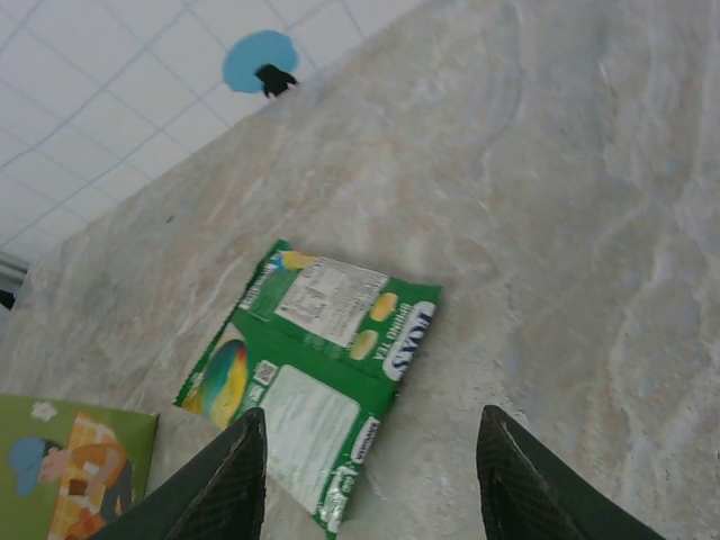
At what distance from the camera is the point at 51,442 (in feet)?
0.878

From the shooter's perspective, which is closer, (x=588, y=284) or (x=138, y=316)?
(x=588, y=284)

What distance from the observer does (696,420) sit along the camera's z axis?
163mm

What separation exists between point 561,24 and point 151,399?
0.412m

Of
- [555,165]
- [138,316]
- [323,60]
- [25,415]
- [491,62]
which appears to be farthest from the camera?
[323,60]

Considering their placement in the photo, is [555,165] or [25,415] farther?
[25,415]

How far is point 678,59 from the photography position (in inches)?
9.05

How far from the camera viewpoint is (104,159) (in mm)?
557

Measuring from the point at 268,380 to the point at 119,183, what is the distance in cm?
47.8

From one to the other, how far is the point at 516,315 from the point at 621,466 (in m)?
0.077

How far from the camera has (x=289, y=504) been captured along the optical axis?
0.244 metres

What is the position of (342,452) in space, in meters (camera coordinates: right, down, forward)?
(-0.010, 0.088, 0.211)

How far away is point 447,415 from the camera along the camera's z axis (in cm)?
21.7

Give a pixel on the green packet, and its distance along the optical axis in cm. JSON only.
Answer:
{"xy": [315, 371], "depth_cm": 23.8}

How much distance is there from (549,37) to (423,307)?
20.4 cm

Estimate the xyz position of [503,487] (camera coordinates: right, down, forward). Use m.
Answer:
(0.025, 0.039, 0.079)

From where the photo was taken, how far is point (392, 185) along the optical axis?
30.9 cm

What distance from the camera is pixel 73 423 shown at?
0.285m
